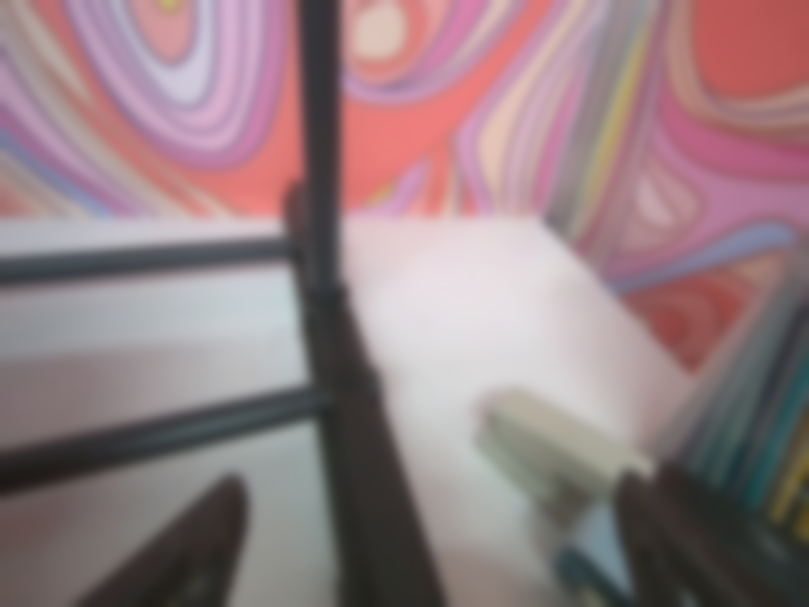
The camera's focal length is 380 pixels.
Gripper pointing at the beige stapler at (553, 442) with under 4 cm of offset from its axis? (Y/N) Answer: N.
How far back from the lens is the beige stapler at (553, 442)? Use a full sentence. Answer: The distance from the camera to the beige stapler at (553, 442) comes out to 19.2 cm.
